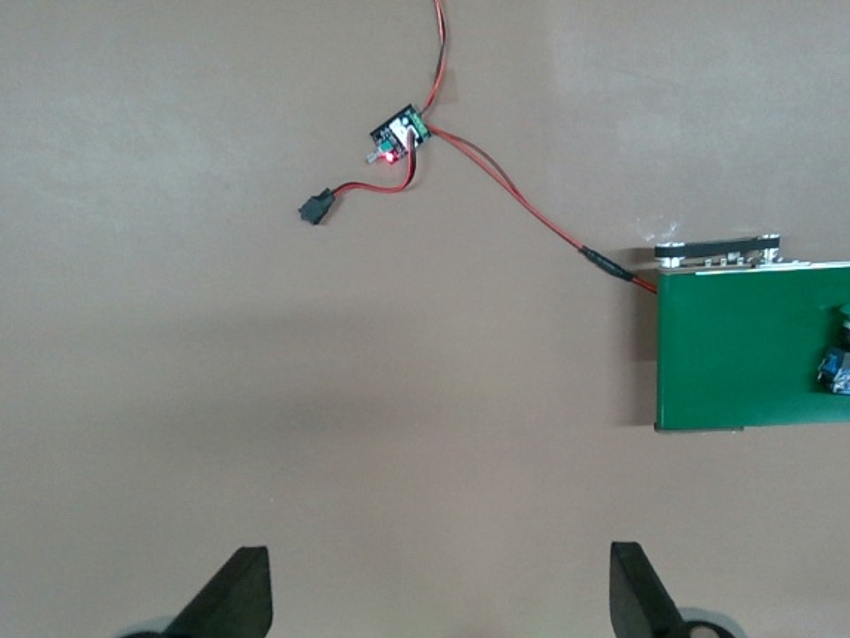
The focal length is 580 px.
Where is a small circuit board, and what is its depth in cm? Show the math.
Location: (391, 139)
Opposite edges: (368, 157), (422, 119)
Size in the image = √((422 - 368)² + (157 - 119)²) = 66 px
Actual size ≈ 6.5 cm
Distance from the camera = focal length × actual size / size in the image = 580 × 6.5 / 66 = 57.1 cm
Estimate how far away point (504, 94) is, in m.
0.544
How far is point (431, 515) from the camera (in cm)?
65.4
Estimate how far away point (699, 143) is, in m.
0.550
